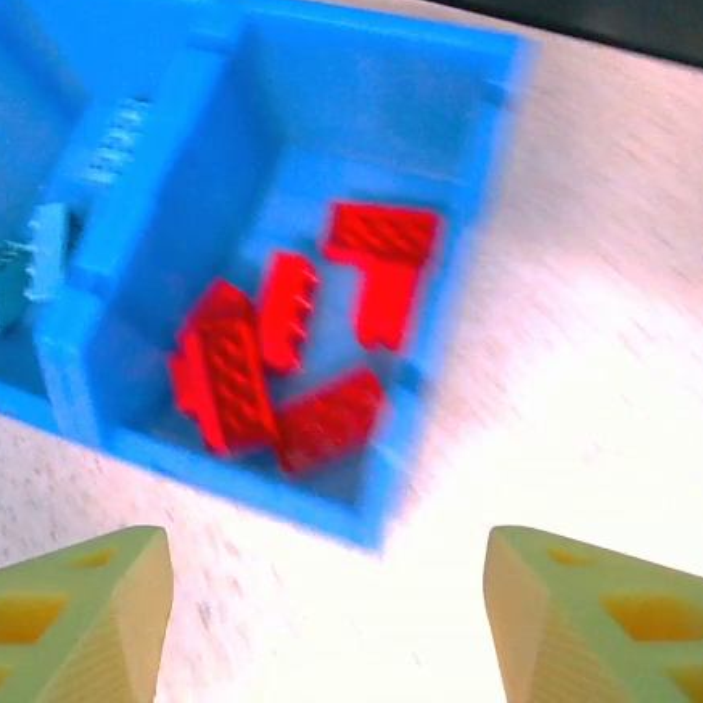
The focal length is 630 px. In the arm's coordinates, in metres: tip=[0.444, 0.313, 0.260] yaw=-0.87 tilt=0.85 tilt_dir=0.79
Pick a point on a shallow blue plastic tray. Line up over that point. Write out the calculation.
Shallow blue plastic tray: pixel (291, 106)
Where the gripper would land: (380, 574)
Error right in the picture ~ -0.039 m
Error up in the picture ~ 0.254 m
Picture right, in the arm's axes = (cos(yaw), sin(yaw)) = (cos(-0.87), sin(-0.87)) = (0.645, -0.764)
Picture up, in the arm's axes = (-sin(yaw), cos(yaw)) = (0.764, 0.645)
Move = error right * picture right + error up * picture up = -0.039 * (0.645, -0.764) + 0.254 * (0.764, 0.645) = (0.169, 0.194) m
Target = tip + move = (0.444, 0.313) + (0.169, 0.194) = (0.613, 0.507) m
Length of the move = sqrt(0.169**2 + 0.194**2) = 0.257 m
Lined up to begin with (within 0.02 m)? 0.257 >= 0.02, so no
